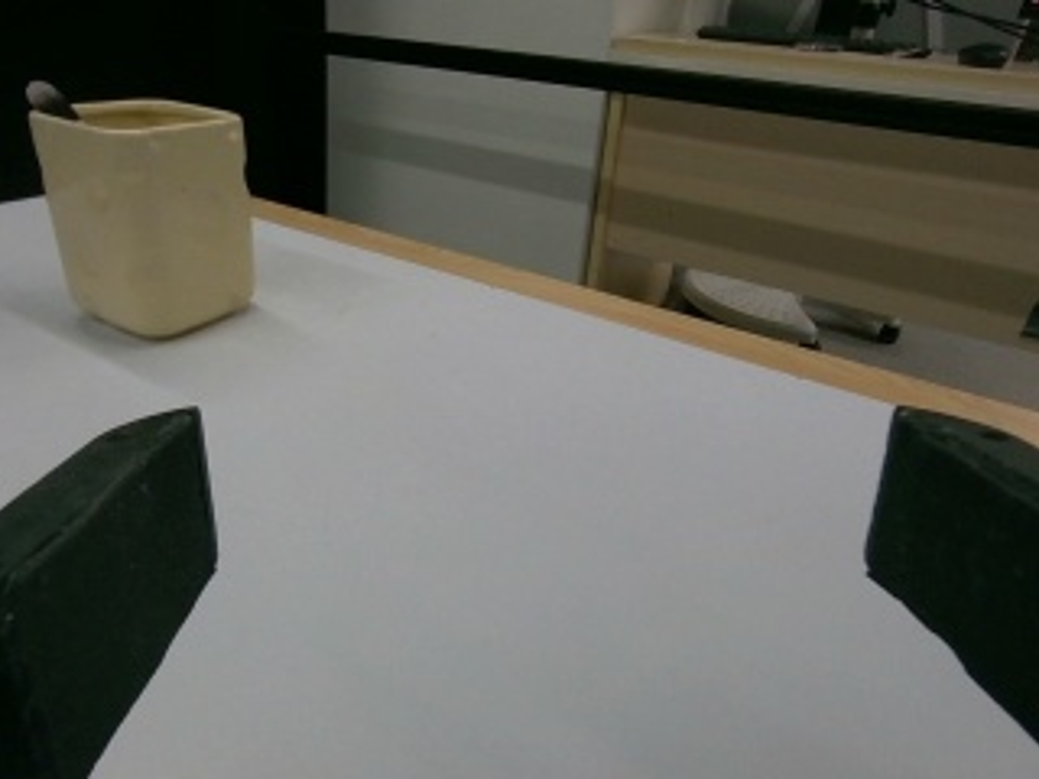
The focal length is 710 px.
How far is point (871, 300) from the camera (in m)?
1.321
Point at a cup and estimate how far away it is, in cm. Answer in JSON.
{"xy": [144, 163], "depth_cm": 32.8}
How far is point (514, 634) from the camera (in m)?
0.218
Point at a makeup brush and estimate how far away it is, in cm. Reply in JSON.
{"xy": [47, 102], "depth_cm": 35.0}
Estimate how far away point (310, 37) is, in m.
1.346
